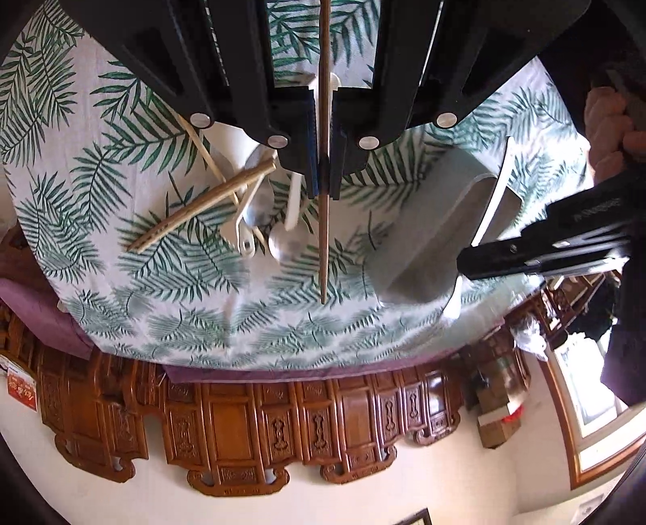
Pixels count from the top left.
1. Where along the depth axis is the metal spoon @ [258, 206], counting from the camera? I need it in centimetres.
22.1 cm.
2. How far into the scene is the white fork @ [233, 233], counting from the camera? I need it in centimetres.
22.7 cm.
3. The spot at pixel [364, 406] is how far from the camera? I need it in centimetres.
125.9 cm.
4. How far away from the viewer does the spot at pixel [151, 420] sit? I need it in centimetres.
76.7 cm.
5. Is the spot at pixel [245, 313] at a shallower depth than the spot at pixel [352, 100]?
Nope.
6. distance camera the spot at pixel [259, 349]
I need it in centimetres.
48.2 cm.
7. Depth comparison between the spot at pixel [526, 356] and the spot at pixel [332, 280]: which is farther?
The spot at pixel [526, 356].
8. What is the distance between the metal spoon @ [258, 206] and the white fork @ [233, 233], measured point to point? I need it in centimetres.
3.6 cm.
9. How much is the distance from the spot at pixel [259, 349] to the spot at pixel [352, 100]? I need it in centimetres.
50.7 cm.
